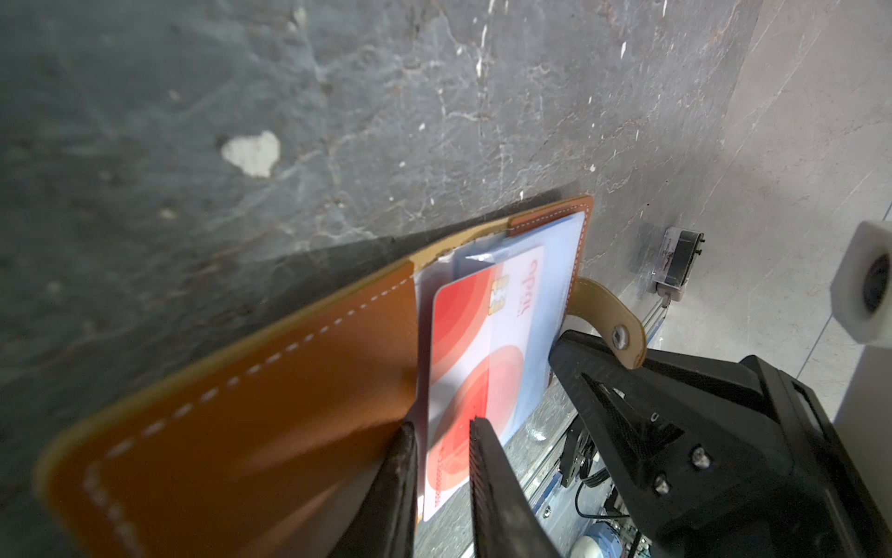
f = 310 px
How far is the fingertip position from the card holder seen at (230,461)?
2.2 inches
